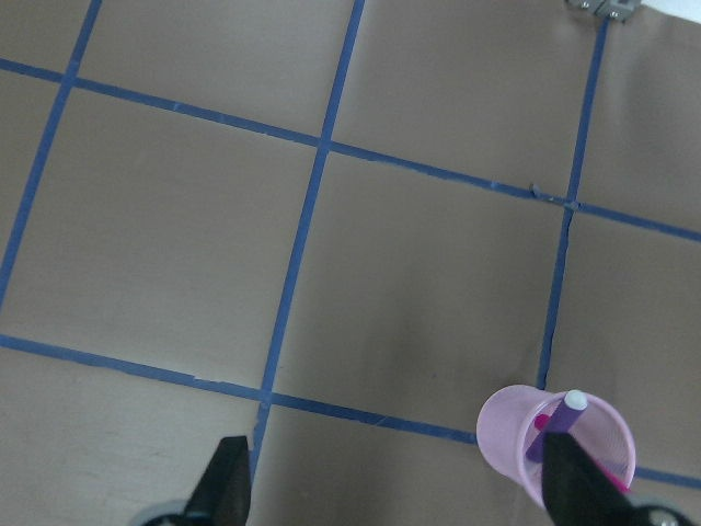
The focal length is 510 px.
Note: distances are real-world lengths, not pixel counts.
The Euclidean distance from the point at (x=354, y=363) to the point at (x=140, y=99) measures 31 cm.
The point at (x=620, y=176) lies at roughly 51 cm from the camera.
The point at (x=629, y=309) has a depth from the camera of 49 cm.
